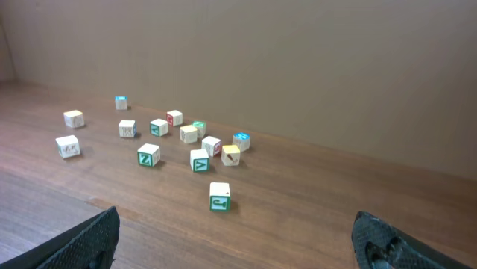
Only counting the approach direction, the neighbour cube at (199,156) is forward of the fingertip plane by 12.4 in.
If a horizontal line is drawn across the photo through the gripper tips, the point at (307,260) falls below it.
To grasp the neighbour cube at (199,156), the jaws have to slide left.
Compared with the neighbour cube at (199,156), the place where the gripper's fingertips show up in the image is lower.
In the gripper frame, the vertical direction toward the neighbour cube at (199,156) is down.
